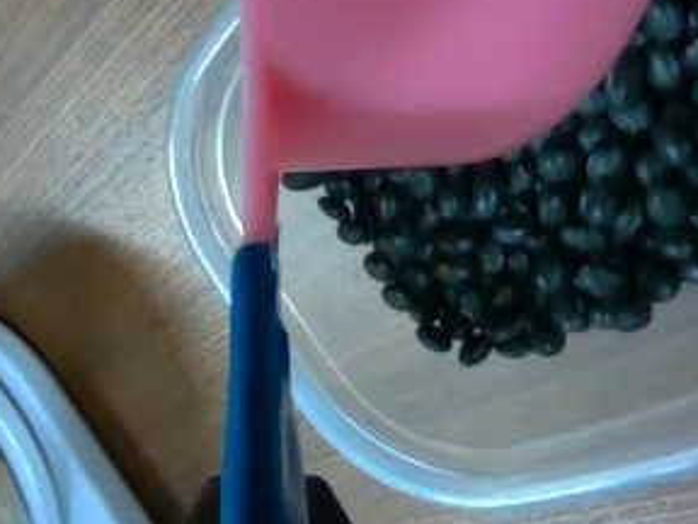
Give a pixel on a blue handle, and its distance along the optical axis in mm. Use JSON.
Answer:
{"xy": [258, 372], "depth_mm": 74}

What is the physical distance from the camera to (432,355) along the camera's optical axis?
244mm

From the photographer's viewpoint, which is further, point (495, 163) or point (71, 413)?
point (71, 413)

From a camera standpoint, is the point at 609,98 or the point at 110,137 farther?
the point at 110,137

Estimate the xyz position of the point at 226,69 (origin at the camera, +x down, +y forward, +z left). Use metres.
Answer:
(-0.039, 0.157, 0.025)

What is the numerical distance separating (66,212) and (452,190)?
0.575 feet

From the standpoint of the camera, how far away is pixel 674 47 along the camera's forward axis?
0.166 metres

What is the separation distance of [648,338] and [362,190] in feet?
0.275

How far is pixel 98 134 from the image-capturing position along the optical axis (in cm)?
27.6

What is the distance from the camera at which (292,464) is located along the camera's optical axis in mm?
72

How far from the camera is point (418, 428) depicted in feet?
0.841

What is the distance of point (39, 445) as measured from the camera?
0.319m

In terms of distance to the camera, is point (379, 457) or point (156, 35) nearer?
point (379, 457)

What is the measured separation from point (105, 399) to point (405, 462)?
0.197 m

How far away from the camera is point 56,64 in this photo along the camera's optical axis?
27.3cm

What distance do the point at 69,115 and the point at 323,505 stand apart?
0.233 m

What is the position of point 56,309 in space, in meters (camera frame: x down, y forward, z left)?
(0.020, 0.323, 0.124)

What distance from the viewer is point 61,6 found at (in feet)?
0.858
